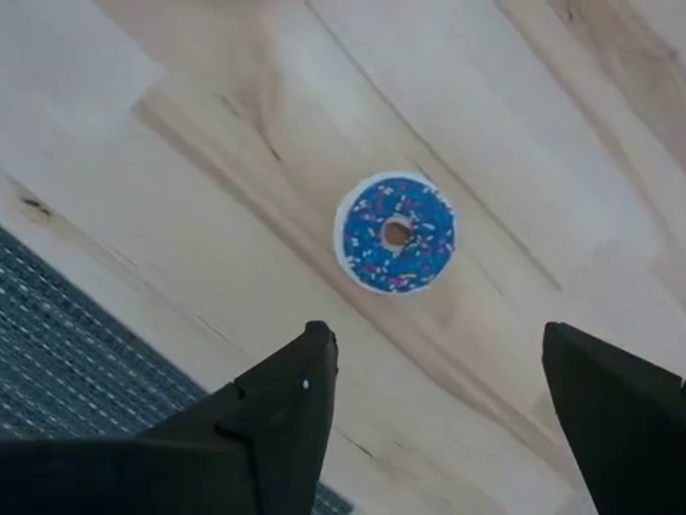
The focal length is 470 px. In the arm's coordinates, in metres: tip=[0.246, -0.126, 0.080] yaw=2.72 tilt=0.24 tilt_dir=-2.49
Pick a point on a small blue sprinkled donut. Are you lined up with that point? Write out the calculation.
Small blue sprinkled donut: at (396, 233)
Going straight down, the gripper lands at: (402, 278)
Gap right in the image ≈ -0.002 m
Gap up in the image ≈ 0.018 m
Image right, in the arm's axes = (cos(yaw), sin(yaw)) = (cos(2.72), sin(2.72)) = (-0.912, 0.409)
Image up, in the arm's axes = (-sin(yaw), cos(yaw)) = (-0.409, -0.912)
Move = gap right × image right + gap up × image up = -0.002 × (-0.912, 0.409) + 0.018 × (-0.409, -0.912) = (-0.006, -0.017) m
Goal = tip + move = (0.246, -0.126) + (-0.006, -0.017) = (0.240, -0.143) m
Distance to move = √((-0.006)² + (-0.017)²) = 0.018 m
Lined up (within 0.02 m)? 0.018 < 0.02, so yes
